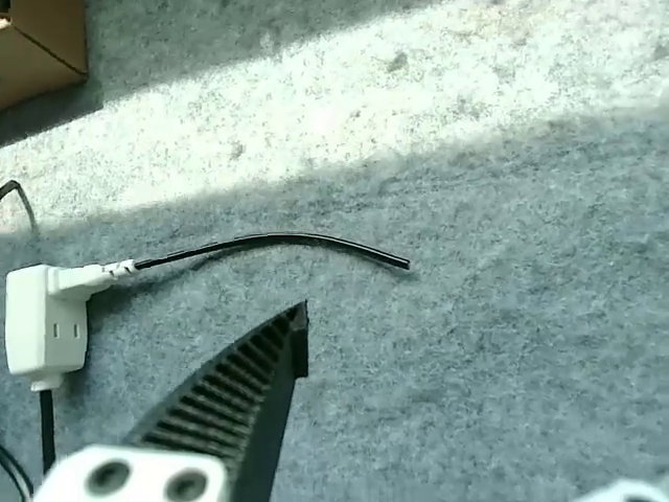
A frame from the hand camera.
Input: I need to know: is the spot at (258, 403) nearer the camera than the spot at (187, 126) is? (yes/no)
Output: Yes
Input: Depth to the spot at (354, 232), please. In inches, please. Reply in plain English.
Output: 8 inches or so.
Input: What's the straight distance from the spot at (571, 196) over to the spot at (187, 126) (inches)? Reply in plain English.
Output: 7 inches
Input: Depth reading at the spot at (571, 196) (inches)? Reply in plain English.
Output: That's 7 inches.
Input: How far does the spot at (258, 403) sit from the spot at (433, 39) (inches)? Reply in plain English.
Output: Best guess: 7 inches.
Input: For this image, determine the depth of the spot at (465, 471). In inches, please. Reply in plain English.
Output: The camera is 7 inches from the spot at (465, 471).
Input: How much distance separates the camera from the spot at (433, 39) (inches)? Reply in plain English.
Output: Looks like 8 inches.
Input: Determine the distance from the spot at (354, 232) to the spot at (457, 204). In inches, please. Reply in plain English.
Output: Roughly 2 inches.
